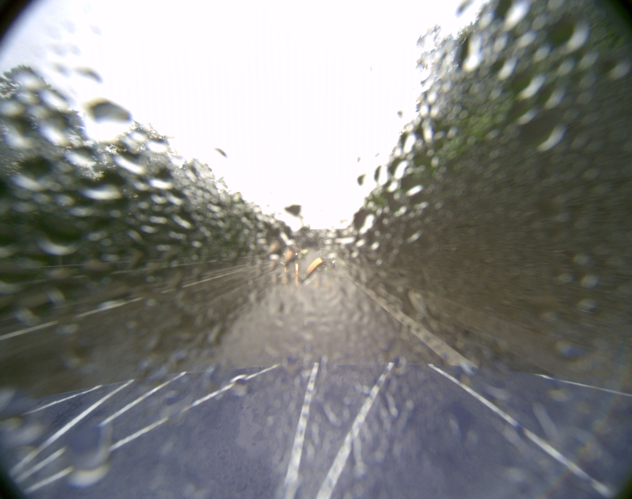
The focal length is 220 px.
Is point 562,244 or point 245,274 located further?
point 245,274

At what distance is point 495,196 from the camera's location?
4.92 meters

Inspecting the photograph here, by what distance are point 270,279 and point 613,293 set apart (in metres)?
11.8

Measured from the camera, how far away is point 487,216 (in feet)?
16.2

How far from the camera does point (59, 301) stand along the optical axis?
6694 mm

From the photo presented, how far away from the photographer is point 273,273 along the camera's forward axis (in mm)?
15328

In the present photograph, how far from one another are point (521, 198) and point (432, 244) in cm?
289

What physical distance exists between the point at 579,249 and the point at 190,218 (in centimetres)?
4127

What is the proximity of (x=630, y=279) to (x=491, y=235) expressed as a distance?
229 centimetres

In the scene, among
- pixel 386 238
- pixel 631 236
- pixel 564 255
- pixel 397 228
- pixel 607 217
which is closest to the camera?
pixel 631 236

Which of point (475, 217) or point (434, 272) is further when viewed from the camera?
point (434, 272)

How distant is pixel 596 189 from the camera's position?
3.02 metres

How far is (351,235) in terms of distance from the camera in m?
28.2

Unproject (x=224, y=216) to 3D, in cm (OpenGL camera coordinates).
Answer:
(-1735, 670, -4174)

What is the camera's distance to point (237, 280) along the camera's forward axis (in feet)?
42.2

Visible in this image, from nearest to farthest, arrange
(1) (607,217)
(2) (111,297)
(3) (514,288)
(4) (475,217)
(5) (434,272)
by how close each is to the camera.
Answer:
(1) (607,217) → (3) (514,288) → (4) (475,217) → (5) (434,272) → (2) (111,297)

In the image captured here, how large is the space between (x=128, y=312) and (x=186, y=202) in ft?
112

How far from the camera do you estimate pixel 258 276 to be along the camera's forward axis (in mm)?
14115

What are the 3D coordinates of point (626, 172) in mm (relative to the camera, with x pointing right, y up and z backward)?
(3810, 981, -2735)

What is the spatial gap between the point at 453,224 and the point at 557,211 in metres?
2.75

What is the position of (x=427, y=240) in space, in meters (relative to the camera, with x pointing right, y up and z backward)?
(3.73, 0.38, -7.51)

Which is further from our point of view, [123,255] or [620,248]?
[123,255]

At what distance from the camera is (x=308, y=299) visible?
742cm
